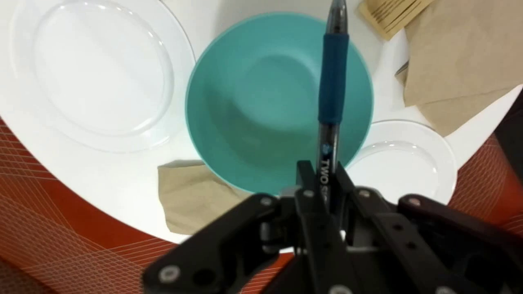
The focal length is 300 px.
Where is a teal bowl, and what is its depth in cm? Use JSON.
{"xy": [251, 105], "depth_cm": 33.1}
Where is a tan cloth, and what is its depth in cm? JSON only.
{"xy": [466, 42], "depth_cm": 30.8}
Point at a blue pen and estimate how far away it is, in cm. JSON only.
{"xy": [336, 34], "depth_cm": 13.3}
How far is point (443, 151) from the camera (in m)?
0.366
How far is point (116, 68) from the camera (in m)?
0.307
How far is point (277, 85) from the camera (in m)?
0.323
